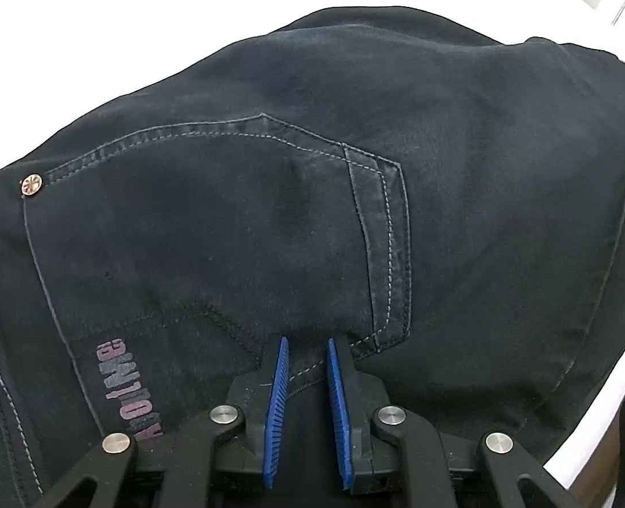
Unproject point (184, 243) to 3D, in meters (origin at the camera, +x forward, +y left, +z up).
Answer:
(0.130, 0.049, 0.004)

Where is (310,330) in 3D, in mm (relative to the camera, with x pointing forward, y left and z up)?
(128, 1, -28)

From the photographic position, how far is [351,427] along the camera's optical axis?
2.93 inches

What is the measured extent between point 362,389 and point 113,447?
0.066 meters

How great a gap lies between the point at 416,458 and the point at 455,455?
0.55 inches

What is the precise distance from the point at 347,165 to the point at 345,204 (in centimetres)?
1.7

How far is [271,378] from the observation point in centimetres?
9.6

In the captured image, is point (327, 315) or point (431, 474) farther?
point (327, 315)

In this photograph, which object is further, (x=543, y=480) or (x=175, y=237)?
(x=175, y=237)

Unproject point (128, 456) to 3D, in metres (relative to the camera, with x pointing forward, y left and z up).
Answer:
(0.060, 0.040, -0.044)

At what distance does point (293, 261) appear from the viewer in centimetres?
13.2

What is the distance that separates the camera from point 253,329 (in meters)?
0.126

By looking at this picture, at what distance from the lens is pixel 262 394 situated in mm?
88

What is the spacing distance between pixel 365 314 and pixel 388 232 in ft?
0.108

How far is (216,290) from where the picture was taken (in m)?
0.128

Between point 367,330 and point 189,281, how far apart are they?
0.070 m

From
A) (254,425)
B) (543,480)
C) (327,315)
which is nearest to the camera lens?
(543,480)

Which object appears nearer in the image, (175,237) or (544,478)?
(544,478)

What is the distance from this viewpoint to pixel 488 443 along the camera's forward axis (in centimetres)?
6.4

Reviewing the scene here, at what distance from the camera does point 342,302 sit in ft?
0.427

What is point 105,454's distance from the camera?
5.9 centimetres

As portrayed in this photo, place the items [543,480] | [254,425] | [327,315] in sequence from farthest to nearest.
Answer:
[327,315], [254,425], [543,480]
